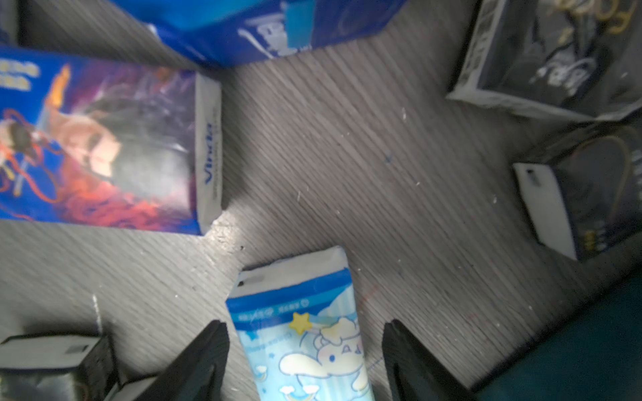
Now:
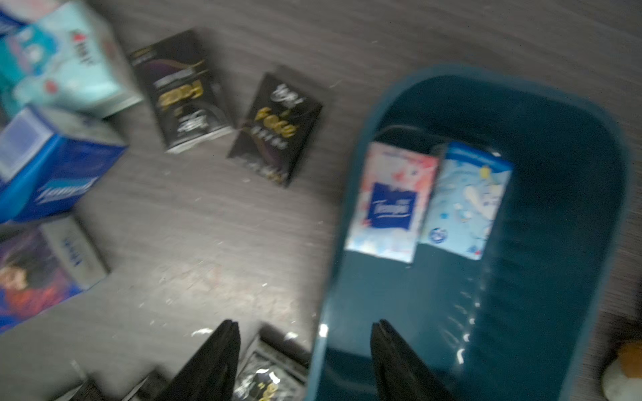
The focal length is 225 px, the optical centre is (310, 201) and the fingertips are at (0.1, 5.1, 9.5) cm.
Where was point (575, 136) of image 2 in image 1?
out of view
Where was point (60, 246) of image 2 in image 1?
[202, 134]
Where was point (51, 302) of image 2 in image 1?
[138, 224]
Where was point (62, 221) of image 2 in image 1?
[214, 85]
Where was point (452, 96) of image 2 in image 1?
out of view
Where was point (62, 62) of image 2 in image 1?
out of view
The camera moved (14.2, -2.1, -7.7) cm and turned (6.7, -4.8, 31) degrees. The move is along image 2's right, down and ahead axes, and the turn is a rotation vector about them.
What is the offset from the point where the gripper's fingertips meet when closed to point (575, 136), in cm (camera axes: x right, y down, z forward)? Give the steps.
Same point in image 1: out of view, so can't triangulate
Depth by eye: about 13.7 cm
Right of the camera: about 16.2 cm
Down from the camera: about -3.7 cm
From the fingertips = (right, down, depth) - fingertips = (16.2, -3.7, 13.7) - (0.1, 5.1, 9.5) = (16.1, -8.8, 4.2) cm
Is that point where the fingertips would close? no
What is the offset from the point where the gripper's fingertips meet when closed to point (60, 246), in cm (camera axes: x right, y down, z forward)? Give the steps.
Same point in image 1: (202, 134)
Lens distortion: small
With the camera's turn undone = (202, 134) rotated by (-6.7, 4.8, -31) degrees = (214, 219)
Shift in x = 214 - 60 = 154 px
Pixels from centre = 214 - 310 = -96 px
Depth = (focal length * move right - pixels from centre * move ahead) / shift = (225 * 14.2 - (-96) * (-7.7)) / 154 = (3195 - 739.2) / 154 = 2455.8 / 154 = 15.9 cm
Right of the camera: about -17.8 cm
Down from the camera: about 3.0 cm
From the fingertips = (right, down, depth) - fingertips = (-17.8, 3.0, 15.9) - (0.1, 5.1, 9.5) = (-17.9, -2.1, 6.4) cm
Is that point where the fingertips would close? no
